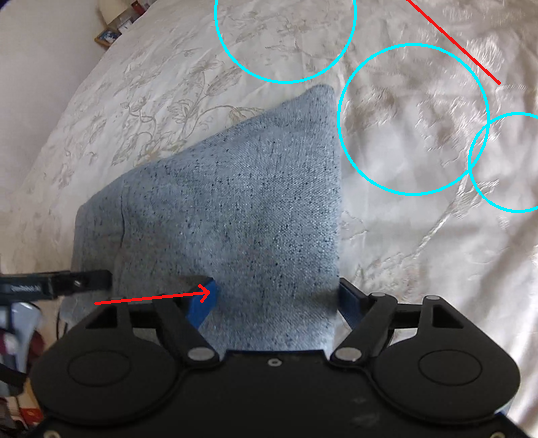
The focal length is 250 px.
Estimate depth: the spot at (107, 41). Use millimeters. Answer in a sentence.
The depth of the spot at (107, 41) is 1424mm.
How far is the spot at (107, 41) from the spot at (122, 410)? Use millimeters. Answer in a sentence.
Between the spot at (107, 41) and the spot at (122, 410), the distance is 2662mm.
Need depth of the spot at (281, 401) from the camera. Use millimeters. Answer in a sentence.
Measured from the camera, the spot at (281, 401) is 44mm away.
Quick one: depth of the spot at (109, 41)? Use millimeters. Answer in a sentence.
The spot at (109, 41) has a depth from the camera of 1423mm.
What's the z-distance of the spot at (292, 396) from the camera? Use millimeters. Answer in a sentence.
The range from the camera to the spot at (292, 396) is 46mm.
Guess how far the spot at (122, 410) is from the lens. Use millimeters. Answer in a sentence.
Measured from the camera, the spot at (122, 410) is 35mm away.
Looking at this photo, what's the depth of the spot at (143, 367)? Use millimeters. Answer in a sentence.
The spot at (143, 367) sits 49mm from the camera.
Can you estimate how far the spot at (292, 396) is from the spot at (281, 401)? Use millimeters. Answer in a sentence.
The distance from the spot at (281, 401) to the spot at (292, 396) is 3mm.
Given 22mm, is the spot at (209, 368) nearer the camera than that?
no
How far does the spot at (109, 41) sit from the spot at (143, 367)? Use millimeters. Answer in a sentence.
The 3D distance between the spot at (143, 367) and the spot at (109, 41) comes to 2642mm.
